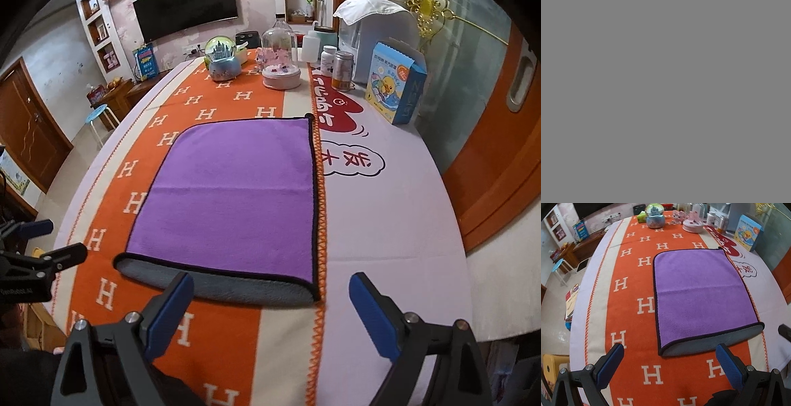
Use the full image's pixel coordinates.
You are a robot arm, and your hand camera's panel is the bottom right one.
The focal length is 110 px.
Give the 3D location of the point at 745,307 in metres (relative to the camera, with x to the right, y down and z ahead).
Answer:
(0.232, 0.005, 0.262)

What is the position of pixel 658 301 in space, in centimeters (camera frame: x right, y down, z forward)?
(-1.8, -0.8, 28.4)

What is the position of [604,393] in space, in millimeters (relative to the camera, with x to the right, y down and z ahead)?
(-166, 228, 180)

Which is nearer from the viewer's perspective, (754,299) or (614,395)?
(614,395)

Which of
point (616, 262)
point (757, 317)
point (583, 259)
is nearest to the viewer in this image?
point (757, 317)

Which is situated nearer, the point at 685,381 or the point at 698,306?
the point at 685,381

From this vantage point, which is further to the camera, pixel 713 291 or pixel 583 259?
pixel 583 259

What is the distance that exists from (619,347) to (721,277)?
0.34 metres

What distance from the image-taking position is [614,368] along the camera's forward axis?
3.16 inches

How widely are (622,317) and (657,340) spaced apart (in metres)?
0.11

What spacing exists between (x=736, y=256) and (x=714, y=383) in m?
0.48

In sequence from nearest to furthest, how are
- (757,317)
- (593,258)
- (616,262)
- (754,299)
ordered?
(757,317) < (754,299) < (616,262) < (593,258)

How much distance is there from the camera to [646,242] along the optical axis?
427mm

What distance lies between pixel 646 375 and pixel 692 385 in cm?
10.6

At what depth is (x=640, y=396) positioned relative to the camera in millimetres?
183

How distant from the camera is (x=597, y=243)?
1.50 m

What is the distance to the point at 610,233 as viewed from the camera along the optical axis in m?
0.54

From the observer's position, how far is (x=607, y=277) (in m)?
0.35

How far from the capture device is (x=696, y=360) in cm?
21.8

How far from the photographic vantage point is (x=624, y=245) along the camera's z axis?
17.17 inches

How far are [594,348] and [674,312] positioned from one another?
244 millimetres

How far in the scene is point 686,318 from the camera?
0.26 meters

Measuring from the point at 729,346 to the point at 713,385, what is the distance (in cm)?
10.5
